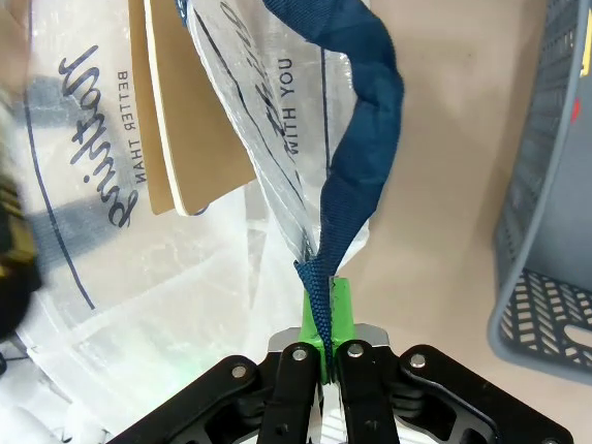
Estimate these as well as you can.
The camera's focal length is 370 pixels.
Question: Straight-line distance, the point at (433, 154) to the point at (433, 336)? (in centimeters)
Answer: 16.9 cm

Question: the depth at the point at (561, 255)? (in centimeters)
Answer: 26.2 cm

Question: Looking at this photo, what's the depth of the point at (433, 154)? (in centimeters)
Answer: 29.4 cm

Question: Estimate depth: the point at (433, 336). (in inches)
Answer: 12.9 in

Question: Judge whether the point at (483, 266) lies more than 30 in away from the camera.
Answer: no

